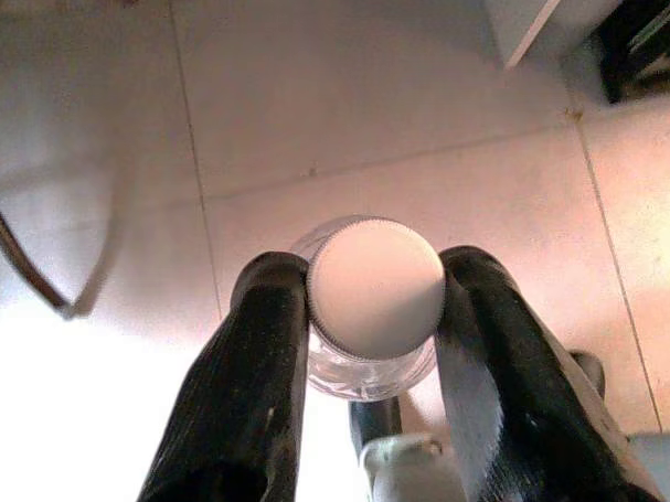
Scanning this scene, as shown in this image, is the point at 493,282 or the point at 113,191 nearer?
the point at 493,282

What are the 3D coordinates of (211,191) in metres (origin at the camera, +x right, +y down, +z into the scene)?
(-0.189, -0.090, 0.684)

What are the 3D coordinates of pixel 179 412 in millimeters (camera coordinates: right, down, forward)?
(-21, 22, 60)

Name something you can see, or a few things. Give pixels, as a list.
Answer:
- clear jar [371, 313]

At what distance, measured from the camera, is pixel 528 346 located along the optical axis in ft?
0.21

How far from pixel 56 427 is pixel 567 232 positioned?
0.81 m

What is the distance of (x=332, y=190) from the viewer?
0.68 metres

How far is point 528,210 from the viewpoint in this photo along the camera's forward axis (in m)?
0.67

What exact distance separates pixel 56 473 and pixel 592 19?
1.00 metres

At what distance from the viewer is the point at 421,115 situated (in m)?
0.69

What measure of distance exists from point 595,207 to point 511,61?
257 mm

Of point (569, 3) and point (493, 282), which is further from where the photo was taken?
point (569, 3)

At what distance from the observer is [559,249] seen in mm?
662

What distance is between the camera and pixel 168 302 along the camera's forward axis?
0.67 metres

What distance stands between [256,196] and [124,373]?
1.071 ft

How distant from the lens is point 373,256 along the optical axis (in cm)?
8.9

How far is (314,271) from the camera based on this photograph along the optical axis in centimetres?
8.9

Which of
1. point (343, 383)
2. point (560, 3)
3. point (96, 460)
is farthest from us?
point (96, 460)
